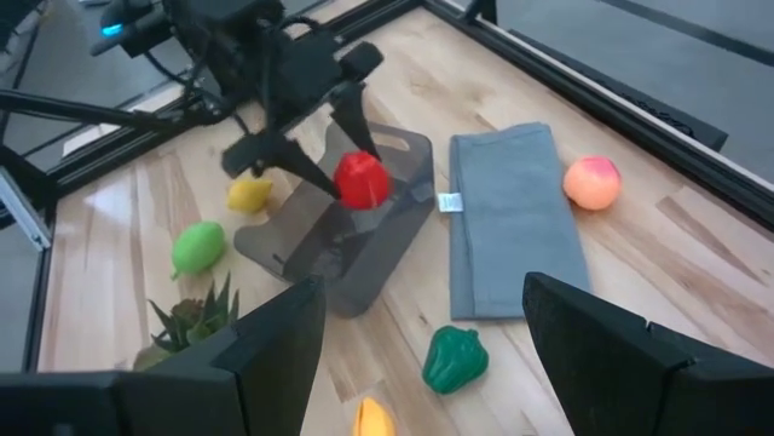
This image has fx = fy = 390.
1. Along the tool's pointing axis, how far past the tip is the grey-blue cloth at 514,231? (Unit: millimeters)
268 mm
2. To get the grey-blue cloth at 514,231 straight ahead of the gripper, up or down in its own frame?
Down
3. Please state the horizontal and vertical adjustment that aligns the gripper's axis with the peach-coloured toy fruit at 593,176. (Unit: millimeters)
Right: 184 mm, down: 37 mm
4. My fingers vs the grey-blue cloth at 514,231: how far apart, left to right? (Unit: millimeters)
Right: 115 mm
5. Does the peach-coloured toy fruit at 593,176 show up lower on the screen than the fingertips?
No
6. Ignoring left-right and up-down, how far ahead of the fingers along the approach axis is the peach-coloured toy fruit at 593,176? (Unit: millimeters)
267 mm
